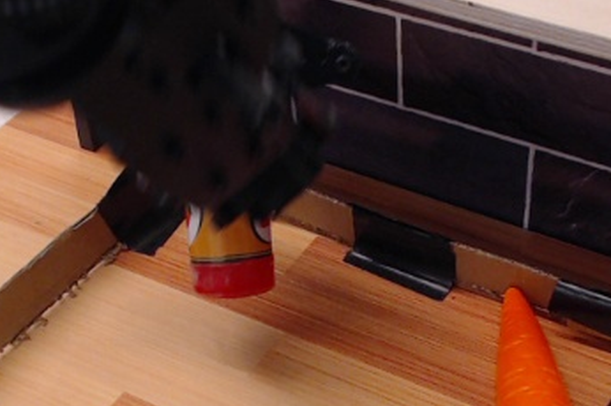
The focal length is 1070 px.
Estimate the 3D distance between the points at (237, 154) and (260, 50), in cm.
3.5
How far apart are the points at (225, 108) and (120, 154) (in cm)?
2.6
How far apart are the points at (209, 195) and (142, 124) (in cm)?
4.2
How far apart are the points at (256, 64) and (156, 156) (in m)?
0.031
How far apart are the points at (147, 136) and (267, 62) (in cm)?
3.2
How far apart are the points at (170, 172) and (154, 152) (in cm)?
1.1
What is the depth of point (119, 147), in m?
0.237
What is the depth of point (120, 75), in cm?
21.5
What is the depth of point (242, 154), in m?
0.267
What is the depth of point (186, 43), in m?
0.220
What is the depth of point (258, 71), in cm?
24.4
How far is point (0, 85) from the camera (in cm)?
20.7
